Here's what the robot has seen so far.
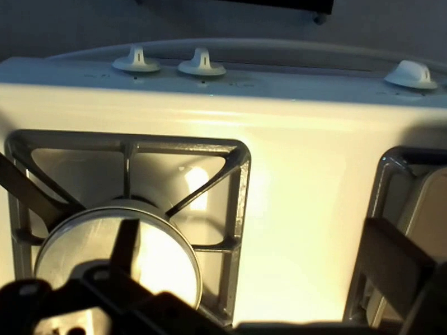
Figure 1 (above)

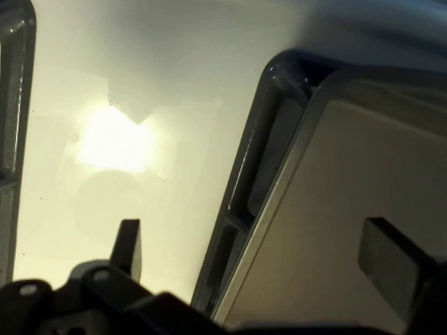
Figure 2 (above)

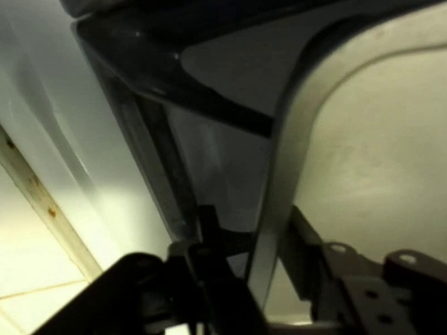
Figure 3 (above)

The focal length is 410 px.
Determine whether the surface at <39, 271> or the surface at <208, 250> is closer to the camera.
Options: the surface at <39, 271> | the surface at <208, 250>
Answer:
the surface at <208, 250>
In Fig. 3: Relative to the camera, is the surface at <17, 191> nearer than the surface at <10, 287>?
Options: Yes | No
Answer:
Yes
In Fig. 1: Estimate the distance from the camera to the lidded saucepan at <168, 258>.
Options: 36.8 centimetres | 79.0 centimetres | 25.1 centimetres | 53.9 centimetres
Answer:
36.8 centimetres
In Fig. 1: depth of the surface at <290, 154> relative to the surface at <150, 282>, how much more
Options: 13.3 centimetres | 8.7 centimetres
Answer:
8.7 centimetres
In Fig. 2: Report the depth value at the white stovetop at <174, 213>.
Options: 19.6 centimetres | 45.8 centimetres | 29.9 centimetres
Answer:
29.9 centimetres
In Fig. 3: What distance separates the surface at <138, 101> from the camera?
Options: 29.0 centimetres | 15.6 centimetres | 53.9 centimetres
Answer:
15.6 centimetres
